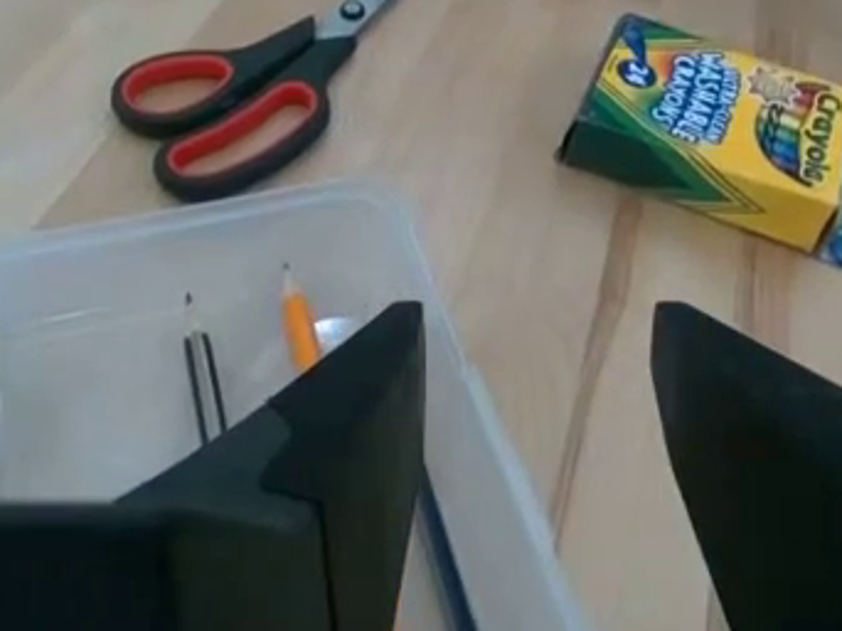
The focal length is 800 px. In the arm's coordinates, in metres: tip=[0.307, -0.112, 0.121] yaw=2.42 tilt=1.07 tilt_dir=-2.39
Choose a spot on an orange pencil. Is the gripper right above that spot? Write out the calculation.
Orange pencil: at (299, 309)
Going straight down, the gripper lands at: (430, 592)
Error right in the picture ~ -0.043 m
Error up in the picture ~ 0.078 m
Picture right, in the arm's axes = (cos(yaw), sin(yaw)) = (cos(2.42), sin(2.42)) = (-0.751, 0.661)
Picture up, in the arm's axes = (-sin(yaw), cos(yaw)) = (-0.661, -0.751)
Move = error right * picture right + error up * picture up = -0.043 * (-0.751, 0.661) + 0.078 * (-0.661, -0.751) = (-0.019, -0.087) m
New position = tip + move = (0.307, -0.112) + (-0.019, -0.087) = (0.288, -0.199) m
Distance to move = sqrt((-0.019)**2 + (-0.087)**2) = 0.089 m
Lined up (within 0.02 m)? 0.089 >= 0.02, so no
